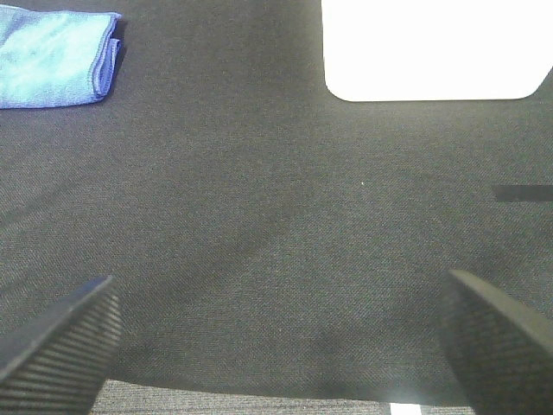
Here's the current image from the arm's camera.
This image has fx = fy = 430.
Q: Tell me how far it is between pixel (539, 305) and pixel (359, 292). Report lengths in m. Number only.
A: 0.129
Q: How much distance separates the camera from pixel (283, 347) (m)? Number only.
A: 0.313
Q: How far into the scene is pixel (484, 252), counting from the camera (m)? Number only.
A: 0.344
